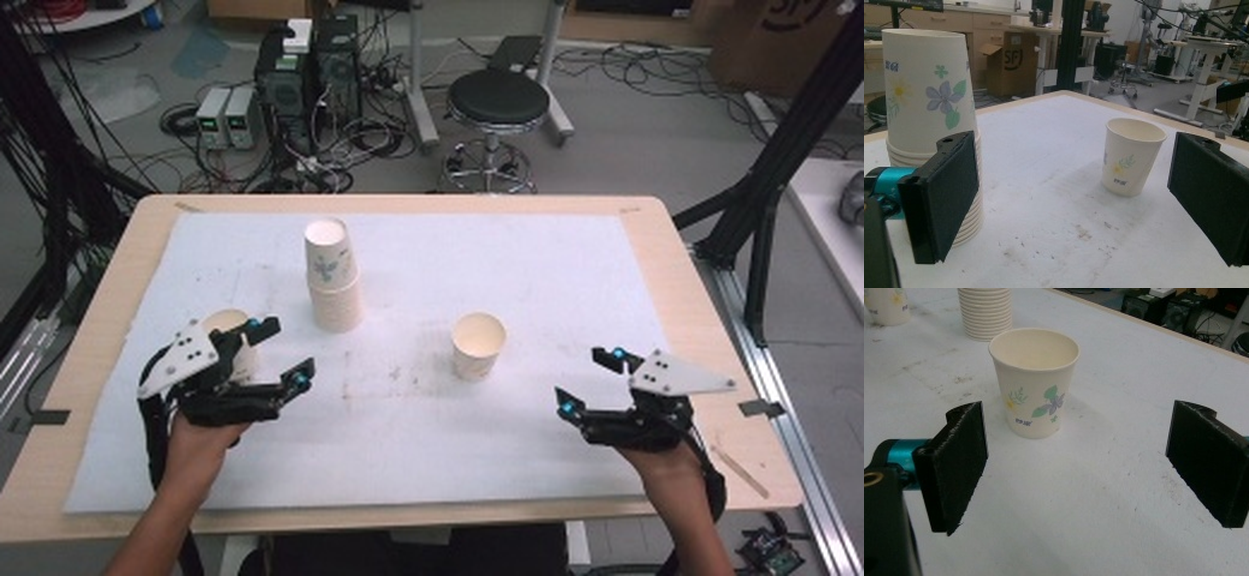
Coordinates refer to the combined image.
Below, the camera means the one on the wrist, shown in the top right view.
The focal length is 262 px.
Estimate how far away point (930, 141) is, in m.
0.181
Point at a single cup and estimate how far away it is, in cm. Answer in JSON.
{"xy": [1129, 156], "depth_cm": 29.4}
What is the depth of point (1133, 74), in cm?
453.3
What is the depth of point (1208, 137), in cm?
55.7
